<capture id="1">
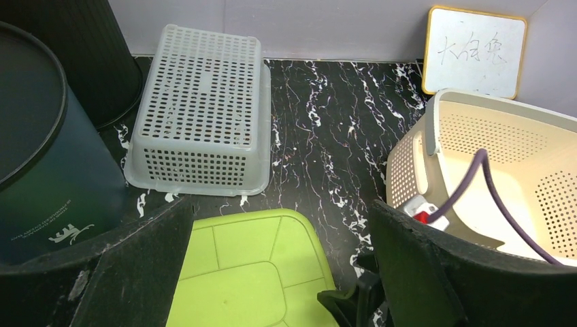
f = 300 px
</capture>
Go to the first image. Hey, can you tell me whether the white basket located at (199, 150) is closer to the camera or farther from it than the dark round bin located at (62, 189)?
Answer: farther
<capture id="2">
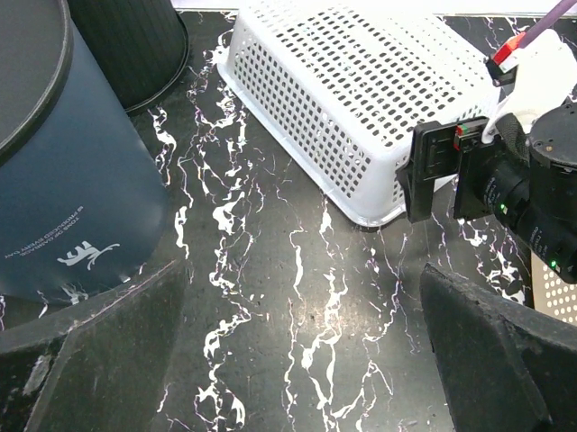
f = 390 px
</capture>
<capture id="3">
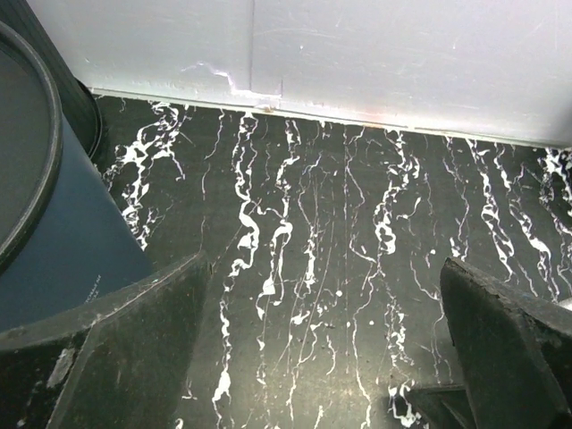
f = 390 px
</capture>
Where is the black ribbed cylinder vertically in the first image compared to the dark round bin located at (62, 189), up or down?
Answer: up
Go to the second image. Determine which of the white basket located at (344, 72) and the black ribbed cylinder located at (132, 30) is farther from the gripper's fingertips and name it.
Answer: black ribbed cylinder
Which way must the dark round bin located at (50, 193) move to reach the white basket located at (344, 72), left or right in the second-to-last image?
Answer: right
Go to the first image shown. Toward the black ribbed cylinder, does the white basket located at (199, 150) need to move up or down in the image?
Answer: up
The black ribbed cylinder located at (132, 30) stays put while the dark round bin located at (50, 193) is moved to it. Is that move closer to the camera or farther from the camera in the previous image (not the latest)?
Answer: farther
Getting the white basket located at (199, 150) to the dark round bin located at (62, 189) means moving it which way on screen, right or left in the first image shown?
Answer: left
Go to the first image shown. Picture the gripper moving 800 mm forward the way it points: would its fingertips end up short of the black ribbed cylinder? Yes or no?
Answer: No.
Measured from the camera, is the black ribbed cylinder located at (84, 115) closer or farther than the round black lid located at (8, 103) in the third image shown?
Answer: farther
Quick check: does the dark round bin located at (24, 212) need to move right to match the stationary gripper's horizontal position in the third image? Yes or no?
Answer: Yes.
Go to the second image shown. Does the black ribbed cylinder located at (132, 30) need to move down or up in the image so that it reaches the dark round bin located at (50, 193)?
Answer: down
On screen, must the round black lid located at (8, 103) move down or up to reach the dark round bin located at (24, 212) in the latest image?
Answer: down
